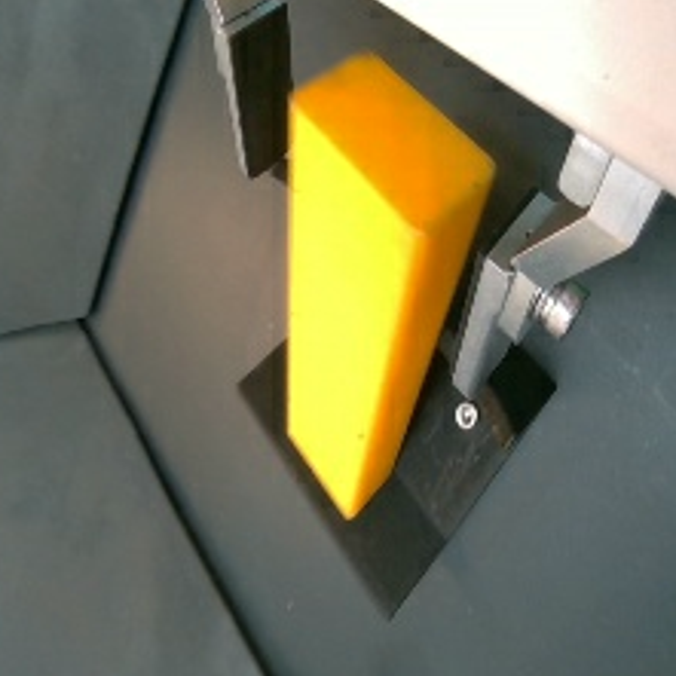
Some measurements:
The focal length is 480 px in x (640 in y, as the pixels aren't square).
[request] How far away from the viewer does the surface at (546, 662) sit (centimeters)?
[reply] ~21.8 cm.
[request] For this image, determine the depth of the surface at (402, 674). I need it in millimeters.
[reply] ~260 mm.
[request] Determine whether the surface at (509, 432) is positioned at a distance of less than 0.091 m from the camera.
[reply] No.
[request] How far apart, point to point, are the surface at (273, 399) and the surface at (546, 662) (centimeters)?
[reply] ~16.2 cm.
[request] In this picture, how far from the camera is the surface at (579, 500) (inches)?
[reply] ~8.1 in.
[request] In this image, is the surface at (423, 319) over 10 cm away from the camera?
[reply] Yes.
